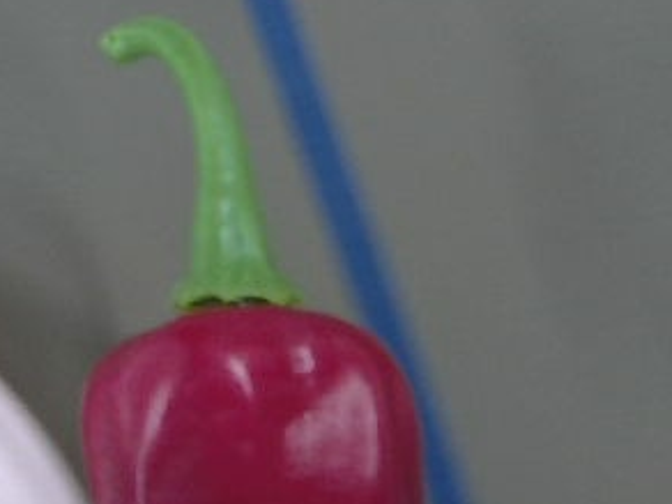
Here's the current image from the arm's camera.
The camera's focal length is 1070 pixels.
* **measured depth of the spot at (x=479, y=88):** 0.237 m.
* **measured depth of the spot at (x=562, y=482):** 0.252 m.
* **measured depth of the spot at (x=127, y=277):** 0.247 m.
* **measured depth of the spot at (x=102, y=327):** 0.249 m.
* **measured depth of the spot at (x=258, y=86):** 0.238 m.
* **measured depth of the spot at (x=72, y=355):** 0.250 m.
